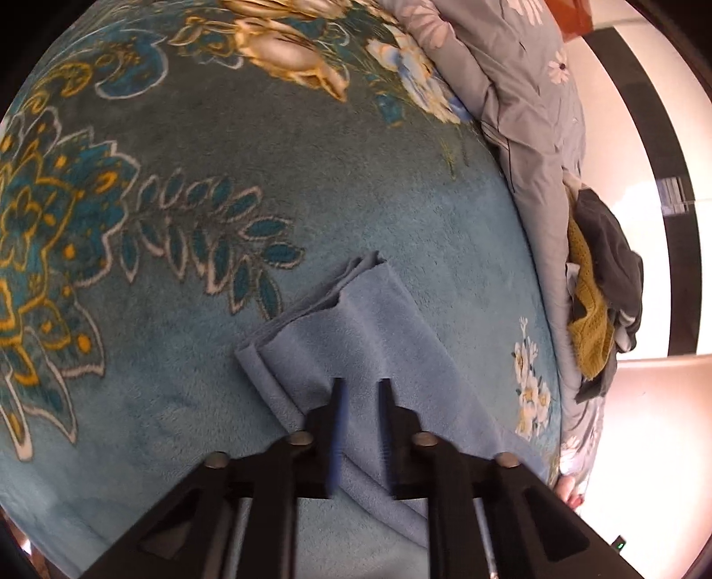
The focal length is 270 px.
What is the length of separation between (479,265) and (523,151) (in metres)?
0.207

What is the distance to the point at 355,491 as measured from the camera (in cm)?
14.3

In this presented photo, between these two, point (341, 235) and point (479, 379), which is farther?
point (479, 379)

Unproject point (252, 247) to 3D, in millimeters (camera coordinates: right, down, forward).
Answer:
(-53, -31, 126)

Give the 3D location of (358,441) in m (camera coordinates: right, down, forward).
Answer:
(-0.001, 0.074, 0.145)

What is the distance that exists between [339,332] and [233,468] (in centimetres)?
8.8

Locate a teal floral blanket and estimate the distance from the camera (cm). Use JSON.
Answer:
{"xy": [200, 214], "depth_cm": 11.0}

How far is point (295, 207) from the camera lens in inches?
5.57

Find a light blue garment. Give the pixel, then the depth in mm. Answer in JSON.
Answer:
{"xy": [378, 339], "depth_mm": 160}

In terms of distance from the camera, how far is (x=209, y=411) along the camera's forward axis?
10.6cm

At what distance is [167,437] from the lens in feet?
0.302

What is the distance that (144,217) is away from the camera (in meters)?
0.092

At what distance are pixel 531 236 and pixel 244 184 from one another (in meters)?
0.380

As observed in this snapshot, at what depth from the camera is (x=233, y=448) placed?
0.360 feet

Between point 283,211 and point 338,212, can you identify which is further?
point 338,212

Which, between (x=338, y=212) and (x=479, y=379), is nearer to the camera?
(x=338, y=212)

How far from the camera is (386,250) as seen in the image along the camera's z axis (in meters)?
0.179

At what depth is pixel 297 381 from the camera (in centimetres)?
12.6

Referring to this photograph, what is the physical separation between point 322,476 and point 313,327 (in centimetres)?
7.9
